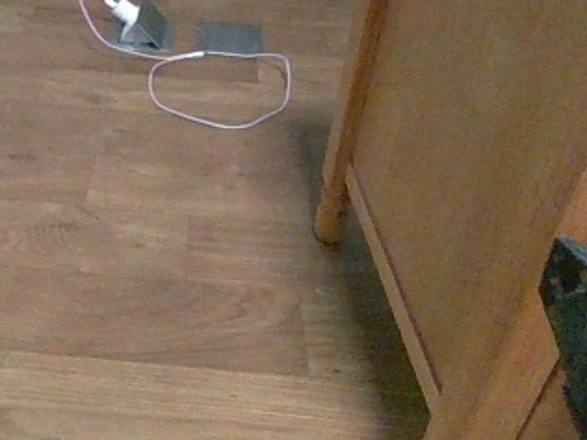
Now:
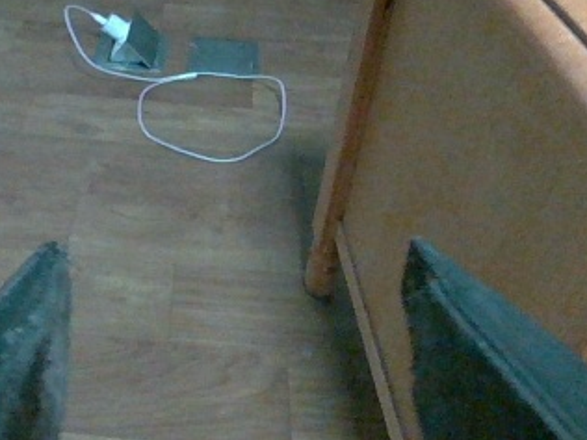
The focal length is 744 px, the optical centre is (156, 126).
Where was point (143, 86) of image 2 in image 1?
[153, 63]
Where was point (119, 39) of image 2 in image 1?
[129, 22]
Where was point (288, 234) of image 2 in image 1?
[297, 191]
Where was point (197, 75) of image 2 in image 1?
[205, 54]
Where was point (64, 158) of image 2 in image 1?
[79, 125]
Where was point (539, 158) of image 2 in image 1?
[542, 12]
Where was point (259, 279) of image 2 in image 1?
[270, 229]
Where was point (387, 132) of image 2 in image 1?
[396, 59]
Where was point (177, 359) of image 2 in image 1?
[195, 296]
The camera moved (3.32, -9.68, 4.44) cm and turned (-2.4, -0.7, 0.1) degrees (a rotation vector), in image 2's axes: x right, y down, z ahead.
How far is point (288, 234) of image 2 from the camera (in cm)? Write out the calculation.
Match in image 1: (297, 191)
Lens distortion: small
Corrected for the turn = (297, 191) rotated by (2.4, 0.7, -0.1) degrees = (306, 160)
Parallax in y = 160 − 234 = -74 px
Pixels from centre = 160 − 126 = 34 px
Depth = (focal length × move down − pixels from centre × move ahead) ÷ parallax = (744 × (-9.68) − 34 × 4.44) ÷ (-74) = (-7201.92 − 150.96) ÷ (-74) = -7352.88 ÷ (-74) = 99.4 cm
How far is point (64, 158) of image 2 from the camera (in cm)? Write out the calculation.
Match in image 1: (79, 125)
Lens distortion: small
Corrected for the turn = (79, 125) rotated by (2.4, 0.7, -0.1) degrees = (88, 94)
Parallax in y = 94 − 158 = -64 px
Pixels from centre = 94 − 126 = -32 px
Depth = (focal length × move down − pixels from centre × move ahead) ÷ parallax = (744 × (-9.68) − (-32) × 4.44) ÷ (-64) = (-7201.92 − (-142.08)) ÷ (-64) = -7059.84 ÷ (-64) = 110.3 cm
